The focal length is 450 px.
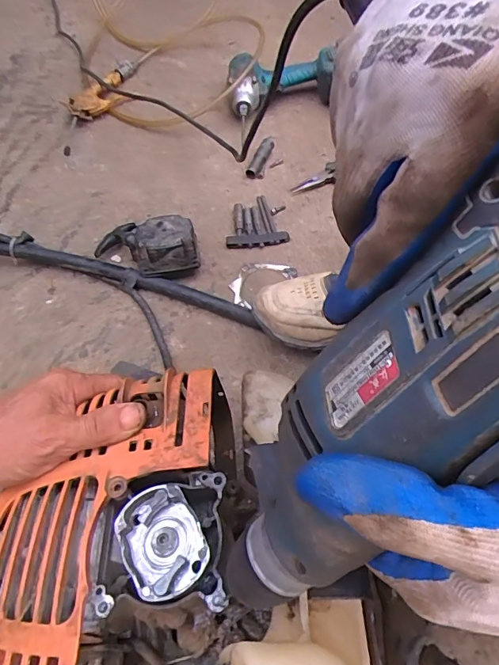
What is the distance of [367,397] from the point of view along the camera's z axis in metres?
0.161

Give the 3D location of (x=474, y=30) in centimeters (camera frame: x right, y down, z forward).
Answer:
(6.8, -9.2, 13.7)

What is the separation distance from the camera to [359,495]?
0.149 metres

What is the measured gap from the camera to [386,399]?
15.6 centimetres

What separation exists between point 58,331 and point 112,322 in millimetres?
74

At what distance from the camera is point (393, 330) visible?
0.522 ft

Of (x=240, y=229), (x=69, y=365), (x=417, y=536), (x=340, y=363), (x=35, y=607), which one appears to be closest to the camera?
(x=417, y=536)

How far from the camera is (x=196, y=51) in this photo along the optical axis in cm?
91.7

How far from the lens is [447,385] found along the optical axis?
5.76 inches

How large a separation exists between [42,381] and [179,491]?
0.433ft

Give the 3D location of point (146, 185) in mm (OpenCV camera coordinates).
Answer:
(-168, -241, 737)

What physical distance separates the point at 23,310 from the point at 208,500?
1.483ft

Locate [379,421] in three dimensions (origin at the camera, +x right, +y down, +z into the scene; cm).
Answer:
(4.6, 3.1, 15.9)

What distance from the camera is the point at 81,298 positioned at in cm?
63.7

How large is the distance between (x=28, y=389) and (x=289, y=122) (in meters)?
0.667

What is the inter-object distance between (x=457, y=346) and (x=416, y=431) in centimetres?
3.3

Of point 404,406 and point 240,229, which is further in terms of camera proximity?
point 240,229

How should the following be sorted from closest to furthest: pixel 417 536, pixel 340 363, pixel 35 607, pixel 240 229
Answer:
pixel 417 536 < pixel 340 363 < pixel 35 607 < pixel 240 229

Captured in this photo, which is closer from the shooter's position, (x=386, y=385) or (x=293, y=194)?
(x=386, y=385)

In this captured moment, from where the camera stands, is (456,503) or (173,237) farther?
(173,237)

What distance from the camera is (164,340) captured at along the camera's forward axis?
593 millimetres

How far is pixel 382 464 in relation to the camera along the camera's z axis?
0.505 ft

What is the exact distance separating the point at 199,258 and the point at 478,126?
20.54 inches
